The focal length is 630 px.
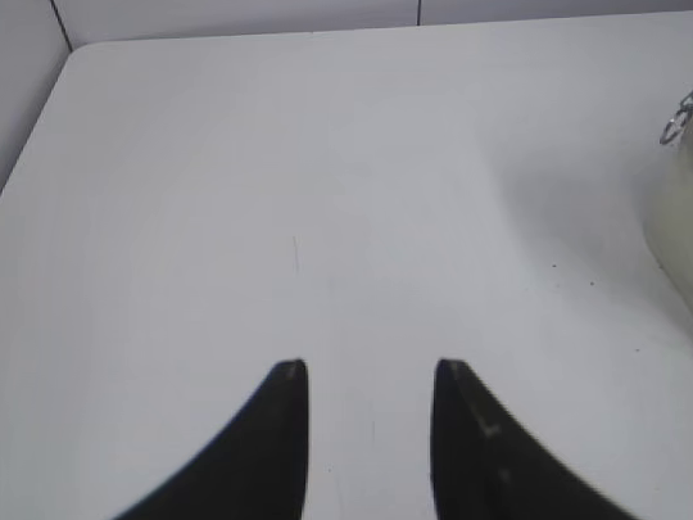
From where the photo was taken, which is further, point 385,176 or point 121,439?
point 385,176

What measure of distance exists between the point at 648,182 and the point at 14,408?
491 mm

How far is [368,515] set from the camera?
0.351 m

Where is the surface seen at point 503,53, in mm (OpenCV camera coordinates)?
(163, -215, 648)

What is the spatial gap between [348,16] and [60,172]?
35.9cm

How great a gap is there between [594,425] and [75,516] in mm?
300

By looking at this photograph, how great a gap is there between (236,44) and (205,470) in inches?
26.08

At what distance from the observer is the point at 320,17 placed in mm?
710

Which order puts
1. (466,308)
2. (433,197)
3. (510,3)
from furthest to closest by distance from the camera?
(510,3), (433,197), (466,308)

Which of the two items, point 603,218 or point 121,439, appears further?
point 603,218

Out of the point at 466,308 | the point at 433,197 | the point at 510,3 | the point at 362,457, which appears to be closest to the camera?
the point at 362,457

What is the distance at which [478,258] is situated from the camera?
468 mm

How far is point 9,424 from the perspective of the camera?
1.303 feet

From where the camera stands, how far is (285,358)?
41.8cm

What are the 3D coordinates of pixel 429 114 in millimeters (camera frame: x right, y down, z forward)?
(77, -136, 585)

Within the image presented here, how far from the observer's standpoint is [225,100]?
61.2 cm

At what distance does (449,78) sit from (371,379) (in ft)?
1.135

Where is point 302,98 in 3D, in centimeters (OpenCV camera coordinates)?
(-4.3, -15.8, 61.0)

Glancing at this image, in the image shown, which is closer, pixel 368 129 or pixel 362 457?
pixel 362 457

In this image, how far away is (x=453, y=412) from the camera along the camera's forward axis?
97mm

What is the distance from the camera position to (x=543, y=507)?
0.073 m

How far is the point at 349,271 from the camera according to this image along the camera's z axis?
46.4 centimetres

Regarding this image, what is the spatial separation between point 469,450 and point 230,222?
43.3cm
